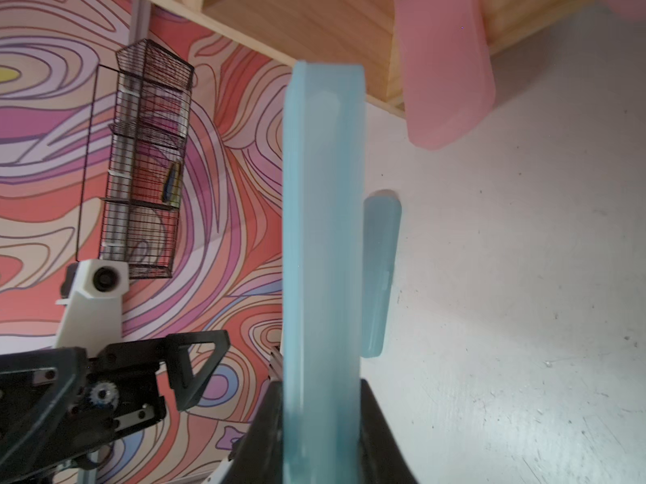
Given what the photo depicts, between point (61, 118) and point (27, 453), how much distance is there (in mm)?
587

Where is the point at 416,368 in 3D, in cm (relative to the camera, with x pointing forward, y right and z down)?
(32.5, 11.2, 14.1)

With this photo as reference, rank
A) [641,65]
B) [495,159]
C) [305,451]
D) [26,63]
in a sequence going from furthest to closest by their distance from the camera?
[26,63] → [495,159] → [641,65] → [305,451]

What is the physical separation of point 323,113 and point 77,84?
2.292ft

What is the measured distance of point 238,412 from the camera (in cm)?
69.8

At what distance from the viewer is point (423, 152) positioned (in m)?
0.354

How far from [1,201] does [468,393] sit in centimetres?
76.9

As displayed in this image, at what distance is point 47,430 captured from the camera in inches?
6.04

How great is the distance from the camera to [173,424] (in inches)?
24.73

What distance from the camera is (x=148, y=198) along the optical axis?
1.842 ft

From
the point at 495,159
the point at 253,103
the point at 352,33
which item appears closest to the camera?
the point at 495,159

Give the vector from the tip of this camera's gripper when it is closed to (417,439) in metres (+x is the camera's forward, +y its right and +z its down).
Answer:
(0.220, 0.109, 0.164)

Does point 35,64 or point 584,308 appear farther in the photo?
point 35,64

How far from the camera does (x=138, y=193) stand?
553 millimetres

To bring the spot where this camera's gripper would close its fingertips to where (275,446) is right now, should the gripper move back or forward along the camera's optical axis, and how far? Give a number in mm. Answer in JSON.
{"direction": "back", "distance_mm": 25}

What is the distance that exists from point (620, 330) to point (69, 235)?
30.42 inches

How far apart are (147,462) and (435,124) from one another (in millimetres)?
829

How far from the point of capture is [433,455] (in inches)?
11.64

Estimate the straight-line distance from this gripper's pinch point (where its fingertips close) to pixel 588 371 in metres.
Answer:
0.222

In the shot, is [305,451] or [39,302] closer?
[305,451]

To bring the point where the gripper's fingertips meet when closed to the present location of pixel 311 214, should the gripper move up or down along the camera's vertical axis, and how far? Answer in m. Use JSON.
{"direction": "up", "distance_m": 0.057}

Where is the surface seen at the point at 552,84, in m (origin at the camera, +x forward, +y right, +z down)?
(0.237, 0.201, -0.129)

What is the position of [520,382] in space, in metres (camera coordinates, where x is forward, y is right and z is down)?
(0.233, 0.170, 0.112)

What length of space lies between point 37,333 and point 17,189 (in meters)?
0.249

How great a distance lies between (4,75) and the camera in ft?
1.552

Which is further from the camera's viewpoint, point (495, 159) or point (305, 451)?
point (495, 159)

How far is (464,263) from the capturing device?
288 mm
